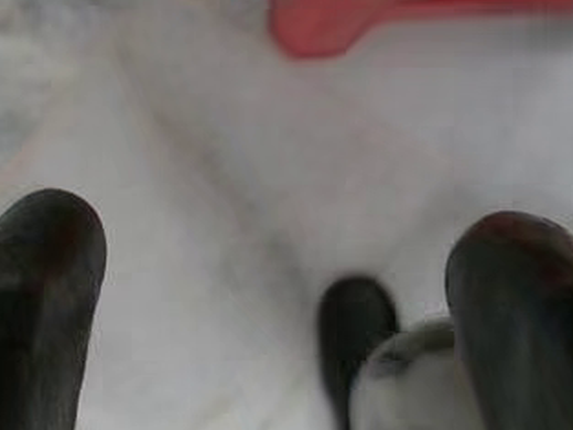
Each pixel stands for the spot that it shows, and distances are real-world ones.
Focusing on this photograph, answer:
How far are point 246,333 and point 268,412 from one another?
6.8cm

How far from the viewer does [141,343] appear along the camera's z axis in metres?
0.61

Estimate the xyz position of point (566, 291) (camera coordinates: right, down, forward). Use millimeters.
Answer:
(30, 8, 82)

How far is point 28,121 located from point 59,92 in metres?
0.04

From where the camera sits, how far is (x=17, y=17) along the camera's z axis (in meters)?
0.59

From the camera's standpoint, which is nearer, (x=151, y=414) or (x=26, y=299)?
(x=26, y=299)

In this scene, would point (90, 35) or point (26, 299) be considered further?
point (90, 35)

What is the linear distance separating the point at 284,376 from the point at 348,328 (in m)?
0.07

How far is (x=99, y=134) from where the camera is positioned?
59.6 cm

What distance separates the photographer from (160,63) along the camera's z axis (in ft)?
1.96

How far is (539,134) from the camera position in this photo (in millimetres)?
625

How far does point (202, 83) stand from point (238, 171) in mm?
78

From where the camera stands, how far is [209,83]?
0.60 m

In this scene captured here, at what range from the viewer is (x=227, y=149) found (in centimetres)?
60.3

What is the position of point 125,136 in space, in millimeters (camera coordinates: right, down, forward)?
(-133, -65, 597)

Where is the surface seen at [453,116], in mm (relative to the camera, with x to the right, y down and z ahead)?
(135, -81, 618)

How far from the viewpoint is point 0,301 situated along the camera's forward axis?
0.07 m

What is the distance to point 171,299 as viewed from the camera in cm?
60.5

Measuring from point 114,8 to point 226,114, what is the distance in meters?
0.13

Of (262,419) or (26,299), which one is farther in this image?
(262,419)

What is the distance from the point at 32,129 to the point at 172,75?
0.407 feet
